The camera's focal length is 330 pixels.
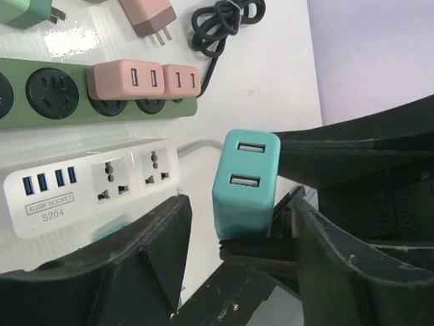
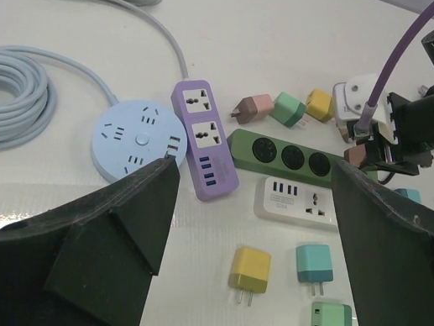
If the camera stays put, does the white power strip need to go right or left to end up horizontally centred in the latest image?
left

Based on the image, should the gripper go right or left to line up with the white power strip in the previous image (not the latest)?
left

